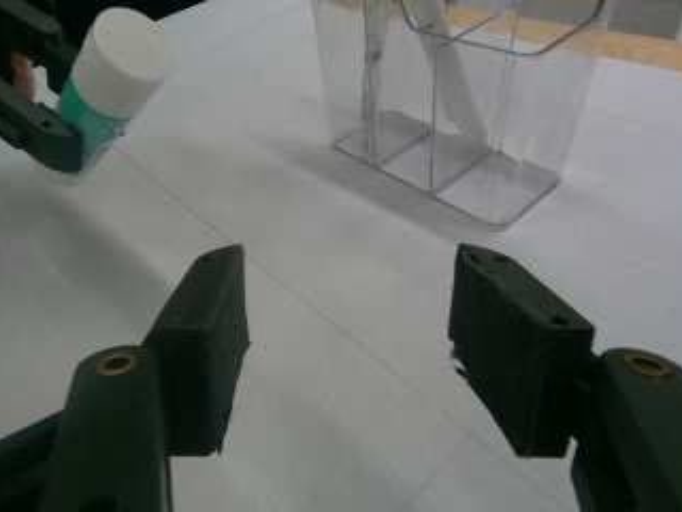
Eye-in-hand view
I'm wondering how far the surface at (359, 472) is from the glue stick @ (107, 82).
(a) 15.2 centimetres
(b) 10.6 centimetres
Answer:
a
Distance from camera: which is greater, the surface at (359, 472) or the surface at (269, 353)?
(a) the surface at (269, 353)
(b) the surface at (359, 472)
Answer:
a
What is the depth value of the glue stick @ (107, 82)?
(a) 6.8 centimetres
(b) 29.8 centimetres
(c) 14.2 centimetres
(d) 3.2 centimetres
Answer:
c
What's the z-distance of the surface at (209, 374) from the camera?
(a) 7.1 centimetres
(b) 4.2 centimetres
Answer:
a
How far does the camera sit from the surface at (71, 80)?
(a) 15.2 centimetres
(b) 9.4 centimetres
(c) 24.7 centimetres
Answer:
a
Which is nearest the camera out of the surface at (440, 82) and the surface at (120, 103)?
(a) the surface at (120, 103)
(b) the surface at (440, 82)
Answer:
a
